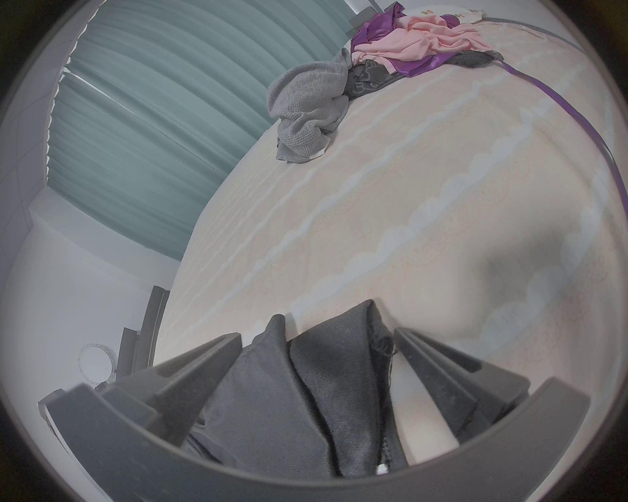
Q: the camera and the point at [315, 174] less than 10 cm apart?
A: no
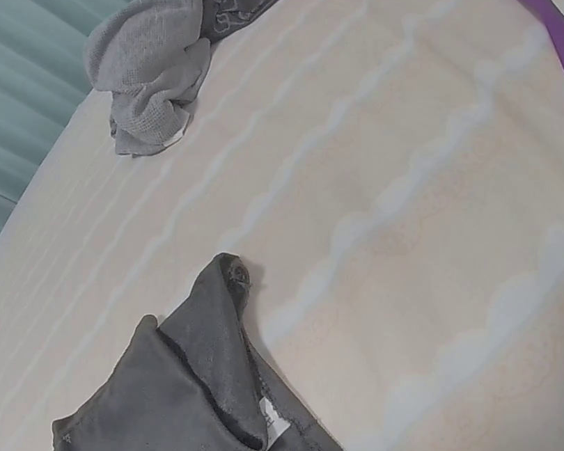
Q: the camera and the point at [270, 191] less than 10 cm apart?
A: no
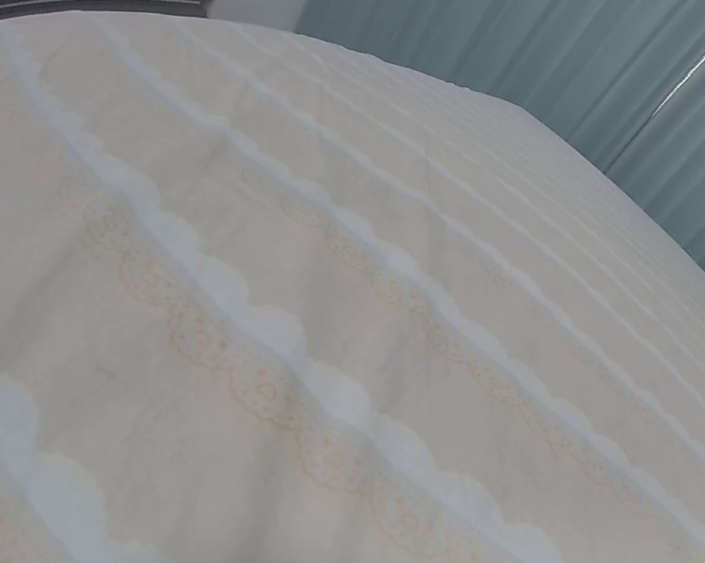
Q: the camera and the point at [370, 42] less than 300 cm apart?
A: yes
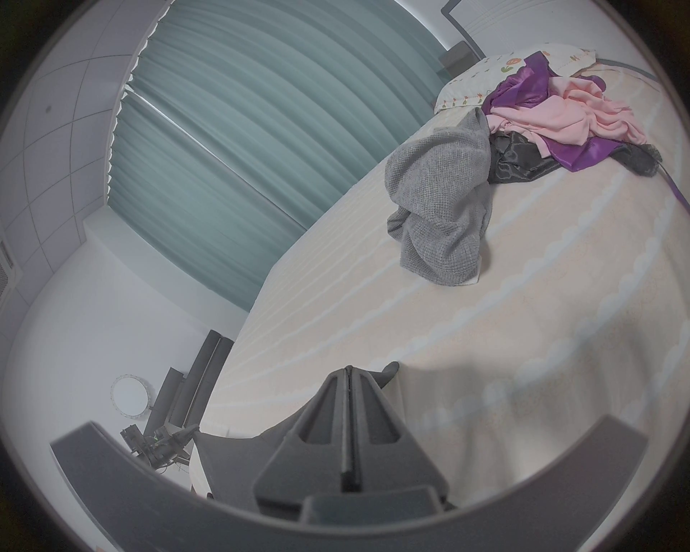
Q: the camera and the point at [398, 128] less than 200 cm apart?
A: yes
